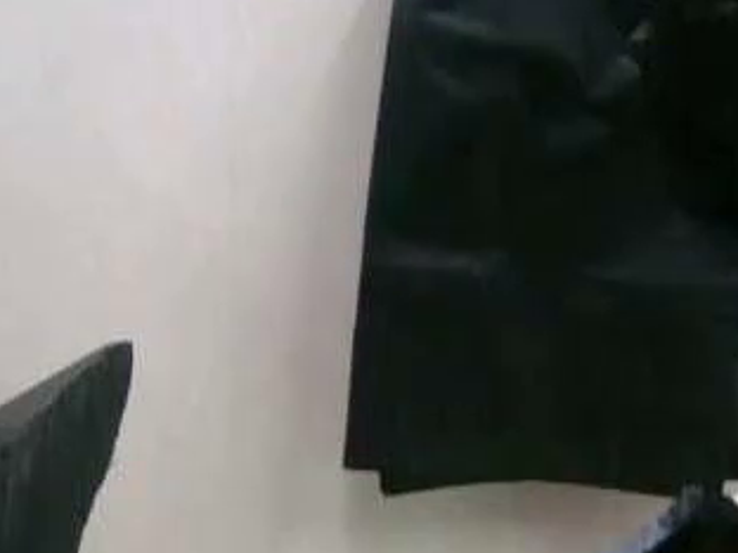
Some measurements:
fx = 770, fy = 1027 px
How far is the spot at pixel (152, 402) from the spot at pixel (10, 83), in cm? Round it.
About 20 centimetres
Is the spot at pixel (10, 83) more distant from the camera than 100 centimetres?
No
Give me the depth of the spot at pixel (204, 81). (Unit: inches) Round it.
About 21 inches
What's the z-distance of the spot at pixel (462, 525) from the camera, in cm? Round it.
About 65 centimetres
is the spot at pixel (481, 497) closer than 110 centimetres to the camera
Yes
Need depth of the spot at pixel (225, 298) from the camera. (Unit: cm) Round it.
About 58 centimetres
